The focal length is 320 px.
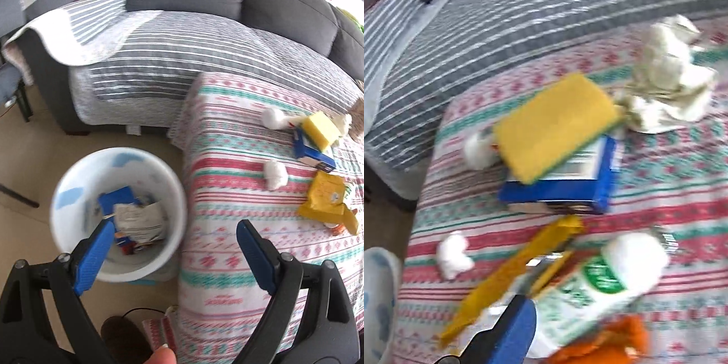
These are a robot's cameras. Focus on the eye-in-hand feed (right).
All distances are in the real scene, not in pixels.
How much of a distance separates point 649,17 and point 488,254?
0.301 m

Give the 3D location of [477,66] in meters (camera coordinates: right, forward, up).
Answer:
(-0.106, 0.436, 0.164)

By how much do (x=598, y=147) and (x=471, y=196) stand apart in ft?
0.484

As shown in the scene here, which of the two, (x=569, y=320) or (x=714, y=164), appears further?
(x=714, y=164)

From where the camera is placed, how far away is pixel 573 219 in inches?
9.33

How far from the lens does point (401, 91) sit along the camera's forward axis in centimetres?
51.6

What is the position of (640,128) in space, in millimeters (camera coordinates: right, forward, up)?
(67, 225, 40)

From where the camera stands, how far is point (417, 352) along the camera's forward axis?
0.260 metres

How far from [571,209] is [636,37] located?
20.6cm

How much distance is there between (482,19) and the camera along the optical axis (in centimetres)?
44.7

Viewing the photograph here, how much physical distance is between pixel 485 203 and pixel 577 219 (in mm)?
106

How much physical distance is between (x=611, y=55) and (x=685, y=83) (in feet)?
0.417

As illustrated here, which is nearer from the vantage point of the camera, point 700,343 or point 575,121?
point 700,343

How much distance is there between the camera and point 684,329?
0.162 meters

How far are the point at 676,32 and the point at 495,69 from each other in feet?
0.927

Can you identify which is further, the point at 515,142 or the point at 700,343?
the point at 515,142

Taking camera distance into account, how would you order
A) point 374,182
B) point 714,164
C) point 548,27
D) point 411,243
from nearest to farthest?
point 714,164
point 411,243
point 548,27
point 374,182

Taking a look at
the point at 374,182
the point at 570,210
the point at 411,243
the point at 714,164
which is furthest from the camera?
the point at 374,182

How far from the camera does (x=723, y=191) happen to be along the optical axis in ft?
0.630

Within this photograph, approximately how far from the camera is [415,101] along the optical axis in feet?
1.671

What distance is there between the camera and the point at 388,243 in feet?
3.239

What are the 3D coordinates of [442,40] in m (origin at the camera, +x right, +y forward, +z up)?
(-0.188, 0.489, 0.236)

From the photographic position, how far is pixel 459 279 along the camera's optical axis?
0.274 meters
